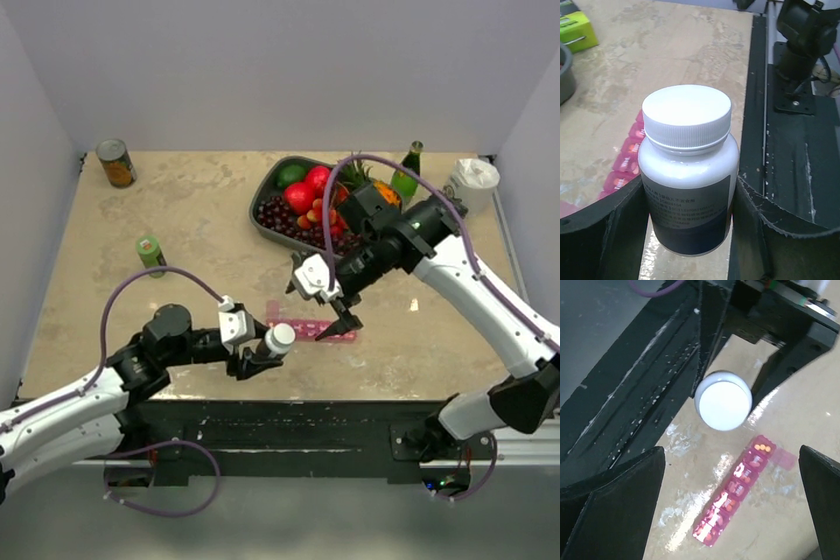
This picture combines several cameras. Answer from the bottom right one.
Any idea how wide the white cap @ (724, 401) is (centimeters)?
4.7 cm
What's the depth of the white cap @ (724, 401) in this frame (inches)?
6.8 in
